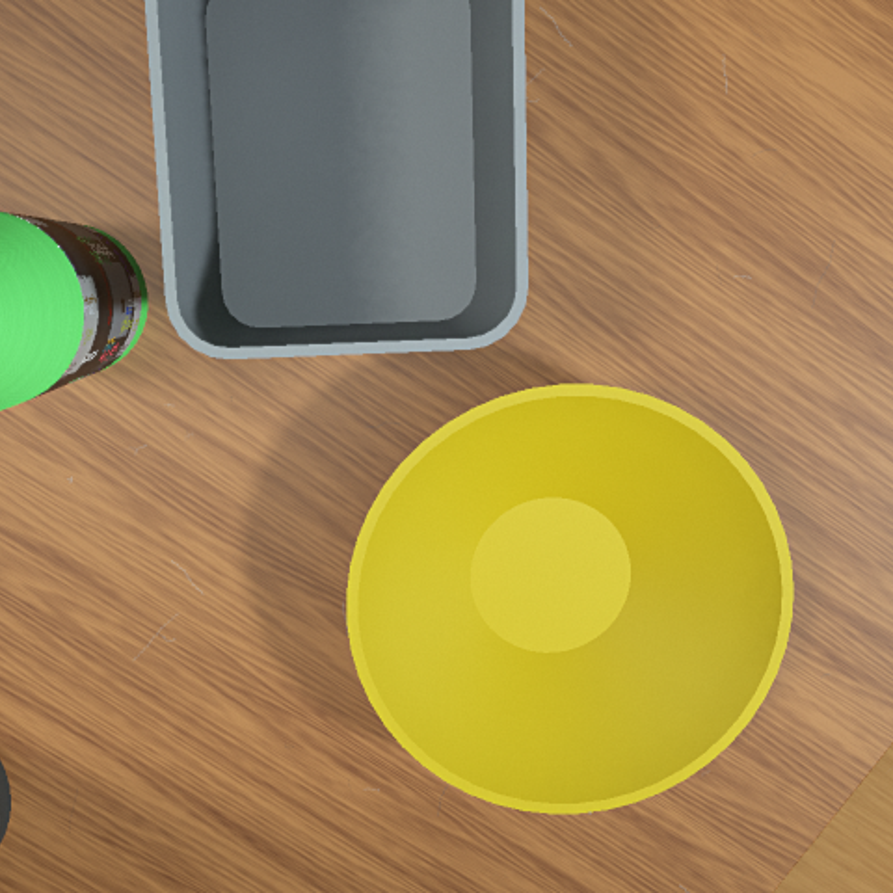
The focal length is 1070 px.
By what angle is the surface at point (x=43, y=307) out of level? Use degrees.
63
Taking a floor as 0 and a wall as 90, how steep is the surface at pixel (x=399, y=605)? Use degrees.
41
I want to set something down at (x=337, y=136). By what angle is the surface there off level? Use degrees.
0
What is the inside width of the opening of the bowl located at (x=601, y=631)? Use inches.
7
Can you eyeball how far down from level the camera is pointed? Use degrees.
79
